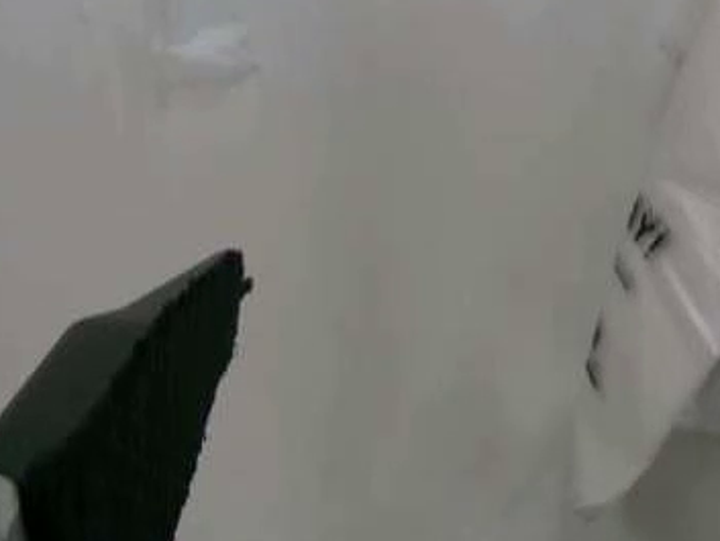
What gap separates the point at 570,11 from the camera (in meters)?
0.359

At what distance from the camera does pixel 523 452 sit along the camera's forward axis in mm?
410

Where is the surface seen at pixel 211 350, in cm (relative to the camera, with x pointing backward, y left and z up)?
(-11.8, 2.6, -1.0)

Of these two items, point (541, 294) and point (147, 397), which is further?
point (541, 294)

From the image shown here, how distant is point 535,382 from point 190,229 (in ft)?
0.714

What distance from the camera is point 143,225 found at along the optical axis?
384 mm

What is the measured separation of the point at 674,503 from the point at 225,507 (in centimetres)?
29.5

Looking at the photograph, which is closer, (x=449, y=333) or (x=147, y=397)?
(x=147, y=397)

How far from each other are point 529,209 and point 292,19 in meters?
0.157

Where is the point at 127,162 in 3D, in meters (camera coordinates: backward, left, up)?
(-0.377, 0.127, 0.045)

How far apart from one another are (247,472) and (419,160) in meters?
0.179

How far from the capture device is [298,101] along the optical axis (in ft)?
1.213

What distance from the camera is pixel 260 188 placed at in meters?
0.380

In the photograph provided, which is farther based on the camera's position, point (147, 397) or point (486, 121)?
point (486, 121)

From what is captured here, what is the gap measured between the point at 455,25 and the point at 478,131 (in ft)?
0.151

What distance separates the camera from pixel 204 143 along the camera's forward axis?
14.75 inches

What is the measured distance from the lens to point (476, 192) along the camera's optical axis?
37.8 centimetres

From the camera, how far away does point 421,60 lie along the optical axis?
1.197 feet

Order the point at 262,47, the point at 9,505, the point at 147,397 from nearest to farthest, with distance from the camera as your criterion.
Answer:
the point at 9,505, the point at 147,397, the point at 262,47

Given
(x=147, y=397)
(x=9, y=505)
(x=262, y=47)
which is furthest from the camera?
(x=262, y=47)

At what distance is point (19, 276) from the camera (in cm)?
39.1

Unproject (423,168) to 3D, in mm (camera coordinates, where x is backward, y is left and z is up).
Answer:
(-376, -37, 44)

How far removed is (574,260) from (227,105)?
0.212m
